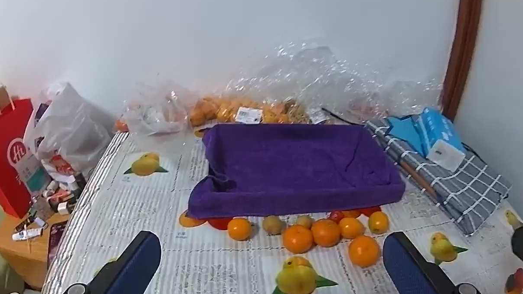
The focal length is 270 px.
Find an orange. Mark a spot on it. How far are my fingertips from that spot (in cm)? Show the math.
Where the fingertips would meet: at (271, 226), depth ≈ 13.1 cm
Orange: at (297, 239), depth ≈ 33.7 cm
Ahead = object depth − fingertip depth = 33.7 − 13.1 = 20.6 cm
Right of the fingertips ≈ 3.3 cm
Down from the fingertips ≈ 7.2 cm
Straight-line distance = √(ahead² + right² + down²) = √(20.6² + 3.3² + 7.2²) = 22.1 cm
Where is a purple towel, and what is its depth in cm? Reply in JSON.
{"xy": [263, 168], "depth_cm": 48.4}
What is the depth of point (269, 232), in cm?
36.3
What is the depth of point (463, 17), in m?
0.57
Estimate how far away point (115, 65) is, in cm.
58.5
